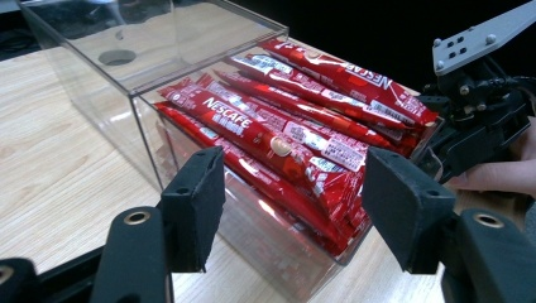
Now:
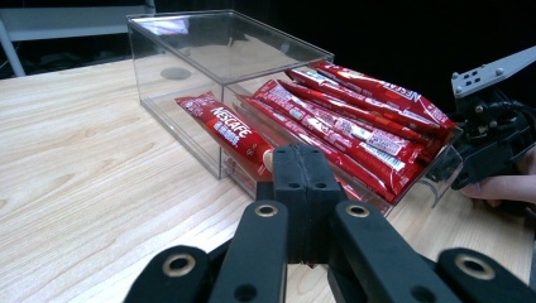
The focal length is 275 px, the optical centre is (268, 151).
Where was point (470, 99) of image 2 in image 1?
[455, 74]
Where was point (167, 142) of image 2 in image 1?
[104, 152]
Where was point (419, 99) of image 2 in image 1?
[389, 85]
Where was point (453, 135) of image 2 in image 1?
[430, 131]
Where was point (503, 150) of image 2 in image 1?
[494, 136]
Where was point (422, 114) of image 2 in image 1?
[393, 106]
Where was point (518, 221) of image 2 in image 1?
[508, 203]
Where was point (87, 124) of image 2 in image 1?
[4, 140]
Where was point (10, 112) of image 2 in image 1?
out of view
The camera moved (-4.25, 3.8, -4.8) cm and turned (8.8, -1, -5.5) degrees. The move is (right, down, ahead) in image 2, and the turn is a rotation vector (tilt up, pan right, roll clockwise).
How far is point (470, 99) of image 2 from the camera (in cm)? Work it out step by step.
Match in image 1: (455, 74)
Lens distortion: small
Without the rotation = (455, 74) rotated by (-8.8, 1, 5.5) degrees = (462, 135)
Parallax in y = 135 - 99 = 36 px
Pixels from centre = 135 - 151 = -16 px
Depth = (focal length × move down - pixels from centre × move ahead) / parallax = (275 × 3.8 - (-16) × (-4.8)) / 36 = (1045 - 76.8) / 36 = 968.2 / 36 = 26.9 cm
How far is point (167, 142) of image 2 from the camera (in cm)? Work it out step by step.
Match in image 1: (104, 152)
Lens distortion: small
Without the rotation = (104, 152) rotated by (-8.8, 1, 5.5) degrees = (108, 179)
Parallax in x = 108 - 167 = -59 px
Pixels from centre = 108 - 268 = -160 px
Depth = (focal length × move right - pixels from centre × move ahead) / parallax = (275 × (-4.25) - (-160) × (-4.8)) / (-59) = (-1168.75 - 768) / (-59) = -1936.75 / (-59) = 32.8 cm
